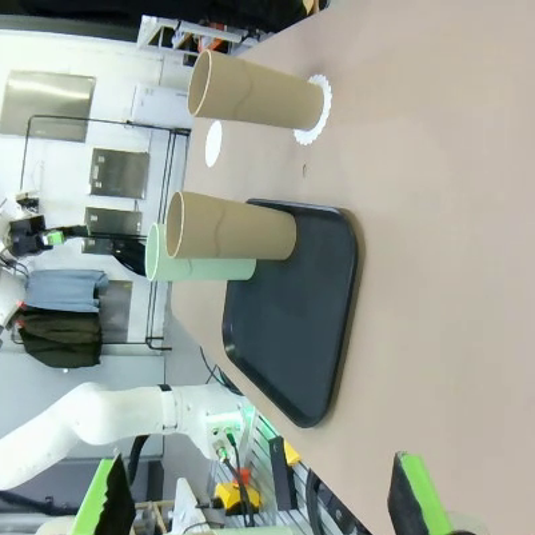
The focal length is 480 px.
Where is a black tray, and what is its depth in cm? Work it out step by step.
Location: (284, 320)
Endpoints: (271, 399), (305, 205)
Apparent span = sqrt((305 - 271)^2 + (399 - 205)^2) = 197 px
Actual span ≈ 26.4 cm
Distance = focal length * actual span / apparent span = 480 * 26.4 / 197 = 64.3 cm
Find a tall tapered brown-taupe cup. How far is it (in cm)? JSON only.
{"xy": [231, 87], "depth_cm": 50.4}
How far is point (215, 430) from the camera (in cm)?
108.2
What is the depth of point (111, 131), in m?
3.895
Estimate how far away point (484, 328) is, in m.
0.348
